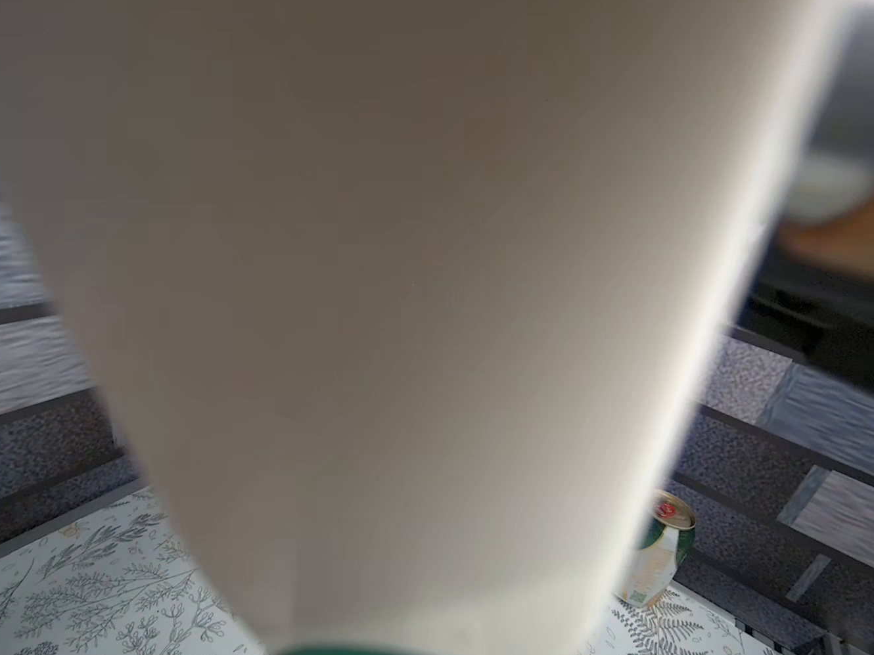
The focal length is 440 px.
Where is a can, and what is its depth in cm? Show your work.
Location: (666, 544)
Endpoints: (641, 606), (681, 500)
Span in pixels = sqrt((681 - 641)^2 + (606 - 500)^2) = 113 px
Real span ≈ 11.8 cm
Depth = focal length * real span / span in pixels = 440 * 11.8 / 113 = 45.9 cm
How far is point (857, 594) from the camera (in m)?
0.50
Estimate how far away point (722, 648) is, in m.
0.48
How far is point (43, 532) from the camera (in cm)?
45.5
